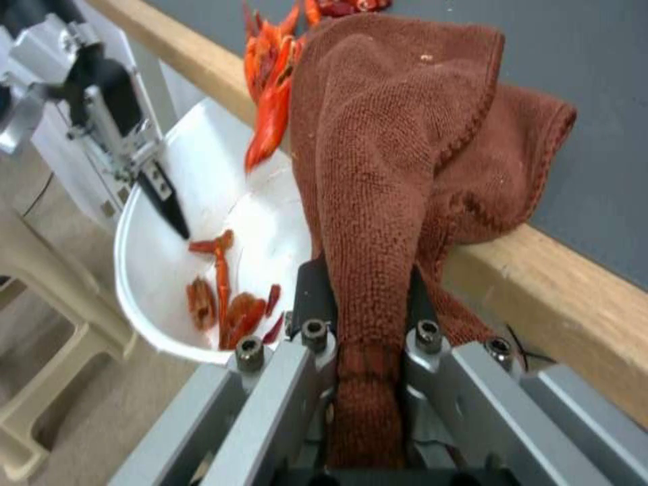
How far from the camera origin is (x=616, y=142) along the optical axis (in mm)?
158

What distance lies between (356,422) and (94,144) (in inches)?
12.68

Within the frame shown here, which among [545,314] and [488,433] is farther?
[545,314]

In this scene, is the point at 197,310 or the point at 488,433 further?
the point at 197,310

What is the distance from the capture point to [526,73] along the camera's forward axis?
0.198m

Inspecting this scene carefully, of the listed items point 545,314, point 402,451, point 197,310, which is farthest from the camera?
point 197,310

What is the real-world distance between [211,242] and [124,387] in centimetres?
89.7

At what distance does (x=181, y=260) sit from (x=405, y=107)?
0.272 meters

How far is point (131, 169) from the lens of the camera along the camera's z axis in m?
0.305

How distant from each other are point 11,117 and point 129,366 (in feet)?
3.123

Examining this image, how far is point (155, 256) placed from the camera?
1.016 ft

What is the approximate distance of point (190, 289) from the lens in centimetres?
32.2

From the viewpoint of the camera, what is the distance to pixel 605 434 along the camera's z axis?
6.1cm

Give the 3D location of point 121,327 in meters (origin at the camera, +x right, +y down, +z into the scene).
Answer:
(-0.656, 0.193, 1.044)

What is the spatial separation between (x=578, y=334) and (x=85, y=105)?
0.363m

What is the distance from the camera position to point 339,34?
7.00 inches

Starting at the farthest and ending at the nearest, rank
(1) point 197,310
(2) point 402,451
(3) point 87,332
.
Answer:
(3) point 87,332
(1) point 197,310
(2) point 402,451

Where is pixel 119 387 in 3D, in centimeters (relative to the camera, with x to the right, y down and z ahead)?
(-64.4, 32.8, 101.1)

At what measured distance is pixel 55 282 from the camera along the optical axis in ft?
2.837

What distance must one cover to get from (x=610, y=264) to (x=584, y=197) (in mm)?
28

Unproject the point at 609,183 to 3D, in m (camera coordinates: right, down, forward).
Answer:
(0.126, -0.021, 0.145)

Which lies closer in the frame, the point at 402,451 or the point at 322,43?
the point at 402,451

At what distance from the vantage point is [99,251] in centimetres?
128.9
